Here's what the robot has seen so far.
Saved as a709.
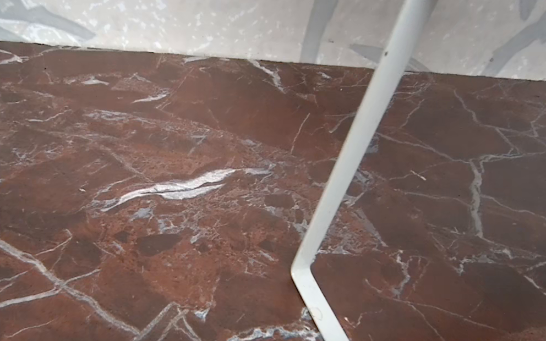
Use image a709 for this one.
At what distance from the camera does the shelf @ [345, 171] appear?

0.175 m

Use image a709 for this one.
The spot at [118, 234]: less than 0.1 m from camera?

No

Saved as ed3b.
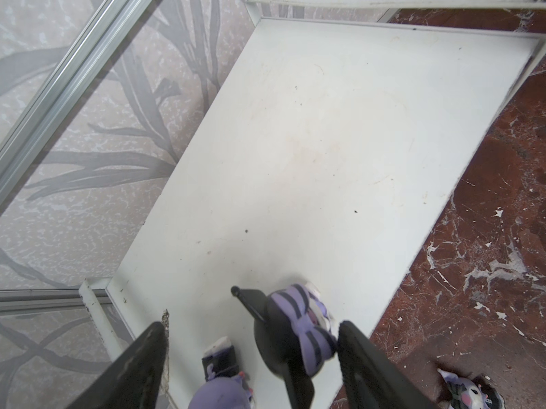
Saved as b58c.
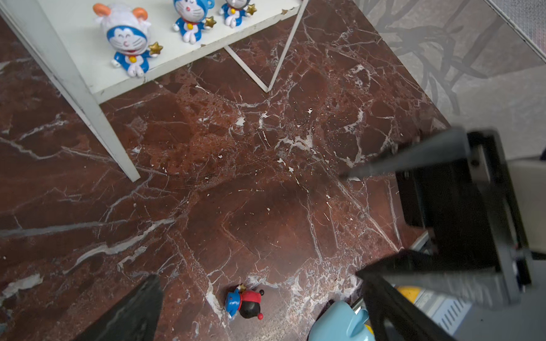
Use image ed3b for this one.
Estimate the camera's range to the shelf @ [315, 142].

0.167 m

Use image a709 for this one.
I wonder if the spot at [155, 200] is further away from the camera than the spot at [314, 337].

Yes

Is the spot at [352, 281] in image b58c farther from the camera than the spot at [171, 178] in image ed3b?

Yes

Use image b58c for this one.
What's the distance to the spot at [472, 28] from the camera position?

0.564 m

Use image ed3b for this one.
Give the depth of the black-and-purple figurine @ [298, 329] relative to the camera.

0.091 m

